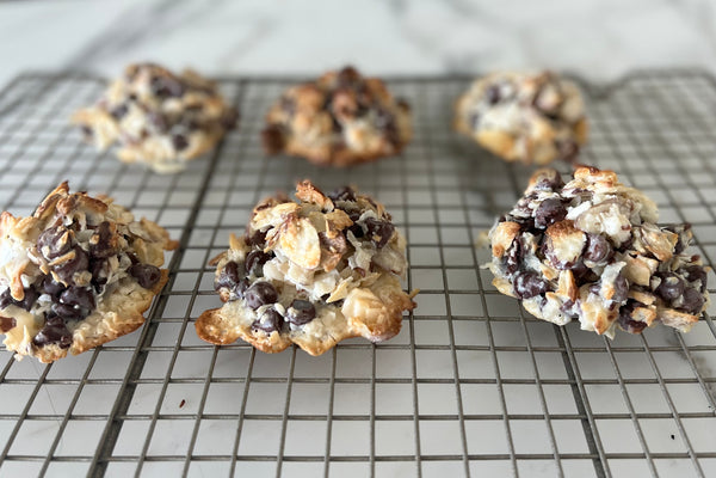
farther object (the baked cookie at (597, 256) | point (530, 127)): Point (530, 127)
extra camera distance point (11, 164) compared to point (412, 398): 9.0 cm
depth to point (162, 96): 34.7 cm
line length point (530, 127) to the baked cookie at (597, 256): 9.7 cm
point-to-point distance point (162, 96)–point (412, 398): 15.1 cm
